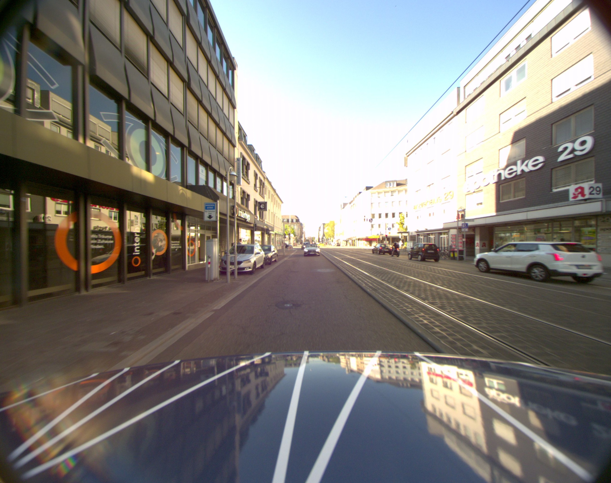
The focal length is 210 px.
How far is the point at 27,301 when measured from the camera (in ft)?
17.1

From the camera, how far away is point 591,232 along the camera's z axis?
1281 centimetres

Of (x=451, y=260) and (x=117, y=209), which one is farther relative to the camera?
(x=451, y=260)

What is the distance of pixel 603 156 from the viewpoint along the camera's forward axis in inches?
471

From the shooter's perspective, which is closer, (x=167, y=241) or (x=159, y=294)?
(x=159, y=294)

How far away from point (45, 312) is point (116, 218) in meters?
3.46

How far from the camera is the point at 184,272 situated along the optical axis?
36.9 feet

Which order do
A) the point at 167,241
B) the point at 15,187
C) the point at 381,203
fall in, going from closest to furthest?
the point at 15,187 < the point at 167,241 < the point at 381,203

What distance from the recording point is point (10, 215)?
15.8ft

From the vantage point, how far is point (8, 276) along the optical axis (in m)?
4.76

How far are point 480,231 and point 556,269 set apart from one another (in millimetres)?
15605

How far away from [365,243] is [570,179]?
5303 cm

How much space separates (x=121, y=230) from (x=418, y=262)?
18.8 metres

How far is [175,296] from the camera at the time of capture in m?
6.70

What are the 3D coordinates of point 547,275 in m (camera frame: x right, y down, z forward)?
(8.85, 1.15, 7.87)

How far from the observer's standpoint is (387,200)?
60.5 m

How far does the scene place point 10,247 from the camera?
15.7 ft

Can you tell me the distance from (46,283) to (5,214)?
2.30 meters

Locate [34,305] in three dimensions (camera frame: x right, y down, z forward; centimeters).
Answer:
(-711, 161, 561)

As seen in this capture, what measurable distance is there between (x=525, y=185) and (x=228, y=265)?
72.3ft

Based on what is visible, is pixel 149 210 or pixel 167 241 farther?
pixel 167 241

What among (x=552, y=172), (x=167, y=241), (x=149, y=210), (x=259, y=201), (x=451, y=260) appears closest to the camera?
(x=149, y=210)

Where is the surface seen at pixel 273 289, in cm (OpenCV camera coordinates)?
(-121, 164, 778)
